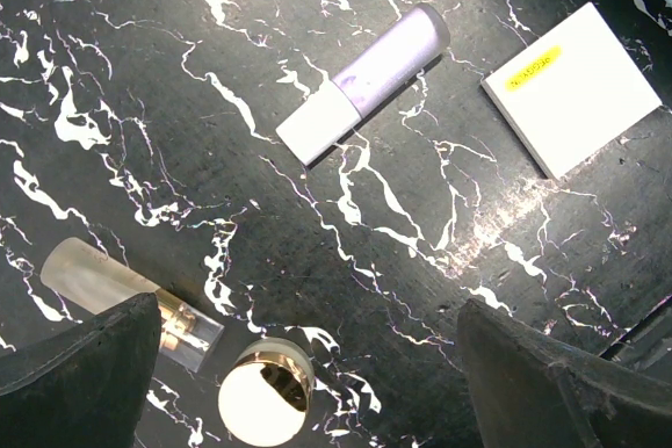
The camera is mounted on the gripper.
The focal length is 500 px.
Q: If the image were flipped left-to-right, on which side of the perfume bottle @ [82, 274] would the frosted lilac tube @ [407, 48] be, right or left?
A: left
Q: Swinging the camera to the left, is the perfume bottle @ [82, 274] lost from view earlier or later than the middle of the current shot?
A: later
